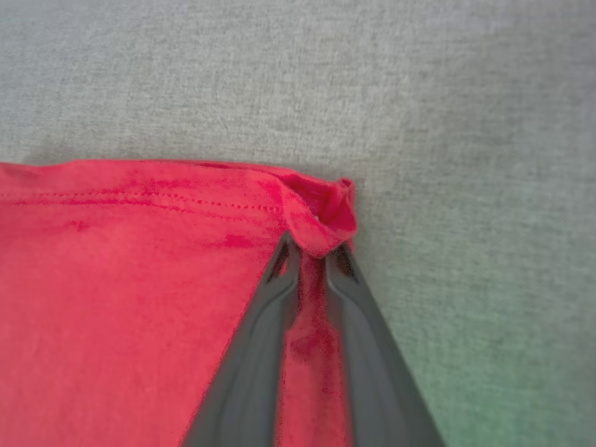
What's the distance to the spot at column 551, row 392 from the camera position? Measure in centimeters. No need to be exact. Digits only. 9
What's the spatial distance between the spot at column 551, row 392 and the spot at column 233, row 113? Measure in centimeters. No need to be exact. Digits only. 14
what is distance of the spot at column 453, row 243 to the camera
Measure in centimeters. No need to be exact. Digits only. 9
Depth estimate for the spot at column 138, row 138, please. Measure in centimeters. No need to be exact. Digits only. 12
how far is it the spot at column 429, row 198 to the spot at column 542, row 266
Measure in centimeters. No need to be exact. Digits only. 4
